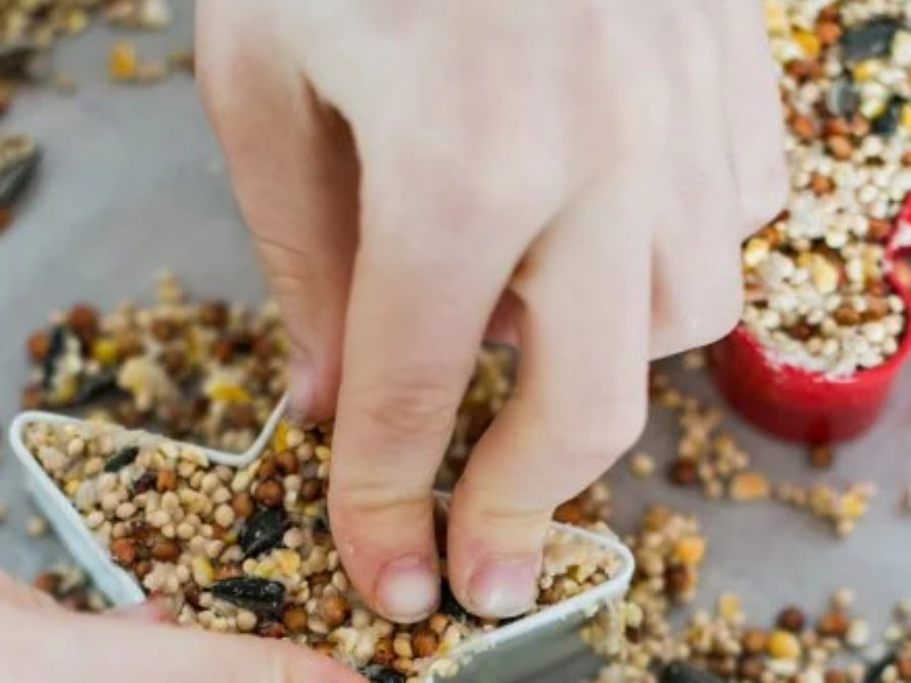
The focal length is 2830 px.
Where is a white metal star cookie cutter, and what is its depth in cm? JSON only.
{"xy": [471, 661], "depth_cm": 35.3}
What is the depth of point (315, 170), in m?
0.30
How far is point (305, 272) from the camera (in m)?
0.32
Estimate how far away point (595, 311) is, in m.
0.29
